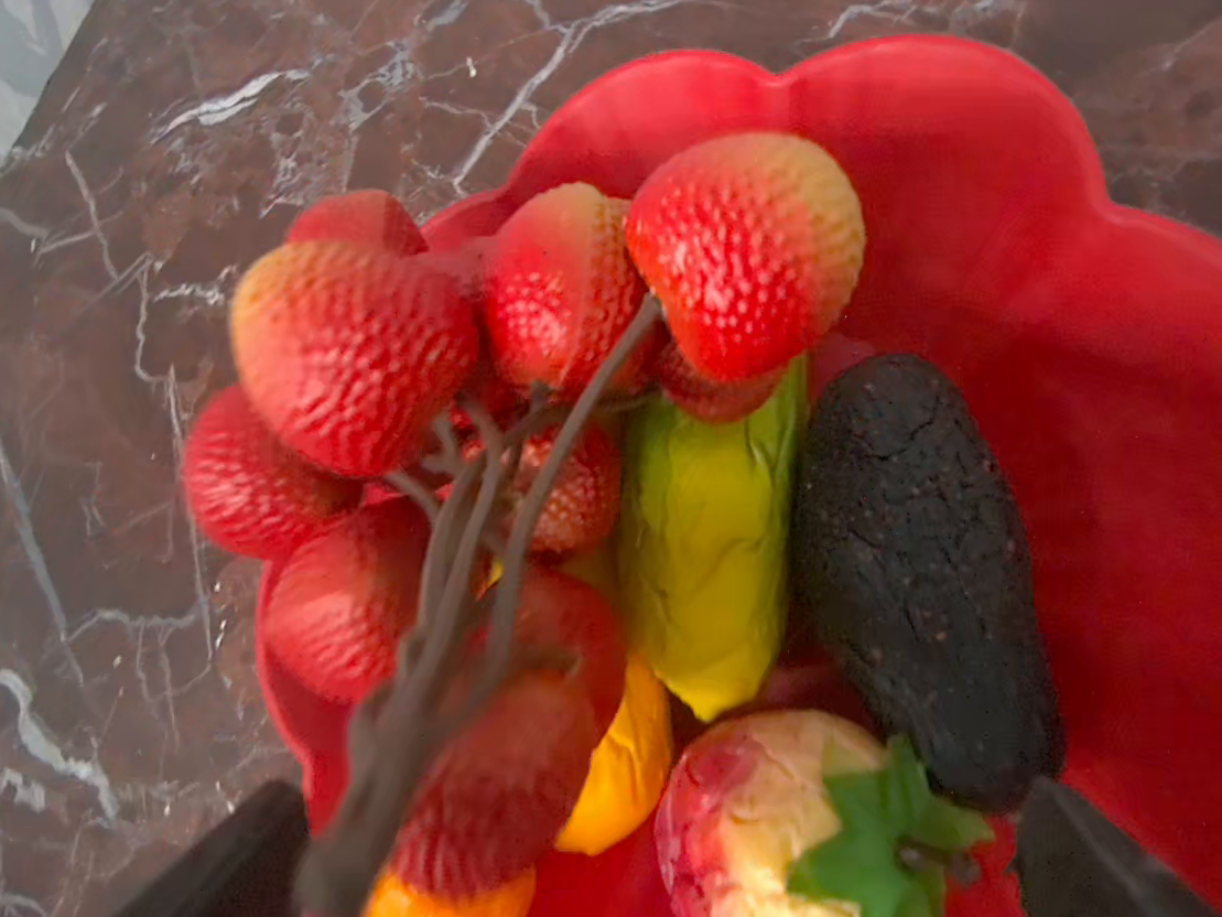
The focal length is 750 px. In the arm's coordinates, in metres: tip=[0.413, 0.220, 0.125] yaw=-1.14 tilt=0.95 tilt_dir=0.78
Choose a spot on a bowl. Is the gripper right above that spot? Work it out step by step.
Bowl: pixel (1156, 384)
Spot straight below the gripper: (772, 785)
Offset right in the image ≈ 0.080 m
Offset up in the image ≈ 0.071 m
Image right, in the arm's axes = (cos(yaw), sin(yaw)) = (cos(-1.14), sin(-1.14)) = (0.418, -0.909)
Image up, in the arm's axes = (-sin(yaw), cos(yaw)) = (0.909, 0.418)
Move = offset right × image right + offset up × image up = 0.080 × (0.418, -0.909) + 0.071 × (0.909, 0.418) = (0.098, -0.043) m
Goal = tip + move = (0.413, 0.220) + (0.098, -0.043) = (0.511, 0.177) m
Length of the move = √(0.098² + (-0.043)²) = 0.107 m
Lined up (within 0.02 m)? 0.107 ≥ 0.02, so no
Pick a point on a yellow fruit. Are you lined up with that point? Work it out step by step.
Yellow fruit: pixel (634, 756)
Spot straight below the gripper: (772, 785)
Offset right in the image ≈ -0.043 m
Offset up in the image ≈ 0.003 m
Image right, in the arm's axes = (cos(yaw), sin(yaw)) = (cos(-1.14), sin(-1.14)) = (0.418, -0.909)
Image up, in the arm's axes = (-sin(yaw), cos(yaw)) = (0.909, 0.418)
Move = offset right × image right + offset up × image up = -0.043 × (0.418, -0.909) + 0.003 × (0.909, 0.418) = (-0.015, 0.040) m
Goal = tip + move = (0.413, 0.220) + (-0.015, 0.040) = (0.398, 0.260) m
Length of the move = √((-0.015)² + 0.040²) = 0.043 m
Lined up (within 0.02 m)? 0.043 ≥ 0.02, so no
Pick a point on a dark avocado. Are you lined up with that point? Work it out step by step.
Dark avocado: pixel (914, 572)
Spot straight below the gripper: (772, 785)
Offset right in the image ≈ 0.029 m
Offset up in the image ≈ 0.036 m
Image right, in the arm's axes = (cos(yaw), sin(yaw)) = (cos(-1.14), sin(-1.14)) = (0.418, -0.909)
Image up, in the arm's axes = (-sin(yaw), cos(yaw)) = (0.909, 0.418)
Move = offset right × image right + offset up × image up = 0.029 × (0.418, -0.909) + 0.036 × (0.909, 0.418) = (0.045, -0.011) m
Goal = tip + move = (0.413, 0.220) + (0.045, -0.011) = (0.458, 0.209) m
Length of the move = √(0.045² + (-0.011)²) = 0.046 m
Lined up (within 0.02 m)? 0.046 ≥ 0.02, so no
